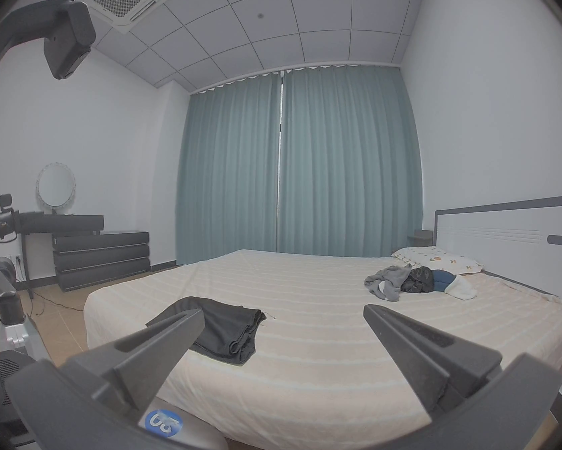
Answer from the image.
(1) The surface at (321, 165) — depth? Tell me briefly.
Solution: Maybe 1.89 m.
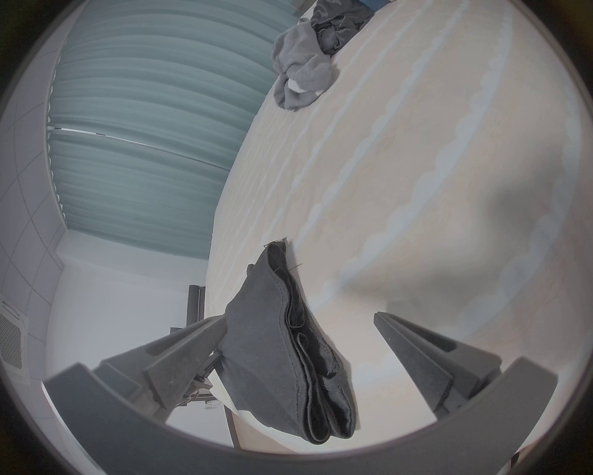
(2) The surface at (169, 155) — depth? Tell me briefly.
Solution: Maybe 1.16 m.
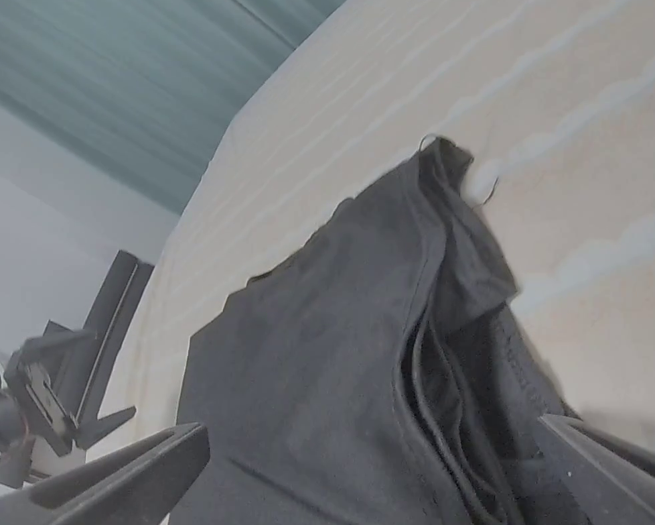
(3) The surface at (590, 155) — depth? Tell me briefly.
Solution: Maybe 0.13 m.
